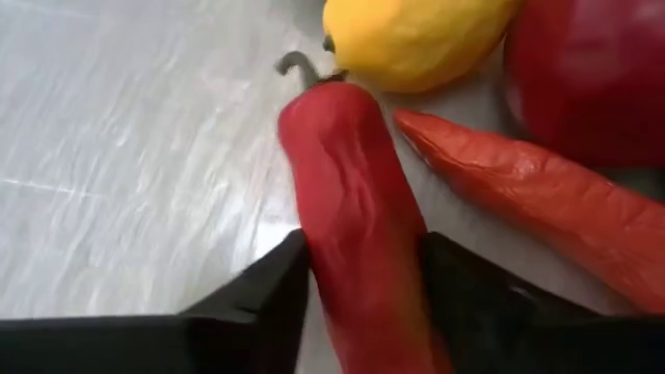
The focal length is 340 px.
**Question:** Does the carrot at (x=596, y=221) lie left or right of the jaws? Tell me briefly.
**Answer:** The carrot at (x=596, y=221)? right.

**Question:** Is the yellow lemon at (x=409, y=43) on the gripper's right or left side? Tell me briefly.
**Answer:** For the yellow lemon at (x=409, y=43), it's right.

**Question:** Measure how far the red pepper at (x=361, y=218) is from the gripper's fingertips. Measure in cm. A rough figure will do. Tell me briefly.
**Answer:** I'd put it at 2 centimeters.

